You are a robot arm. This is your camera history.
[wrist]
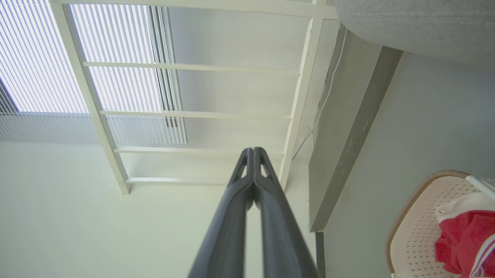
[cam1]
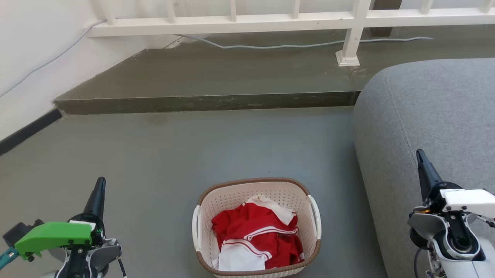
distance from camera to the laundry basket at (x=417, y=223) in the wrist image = 37.9 cm
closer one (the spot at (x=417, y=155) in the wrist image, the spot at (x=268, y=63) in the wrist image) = The spot at (x=417, y=155) in the wrist image
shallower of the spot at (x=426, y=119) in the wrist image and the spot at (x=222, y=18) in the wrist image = The spot at (x=426, y=119) in the wrist image
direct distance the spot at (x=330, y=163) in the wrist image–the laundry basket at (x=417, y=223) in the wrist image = 45.1 cm
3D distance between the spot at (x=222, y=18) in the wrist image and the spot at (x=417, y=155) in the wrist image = 82.6 cm
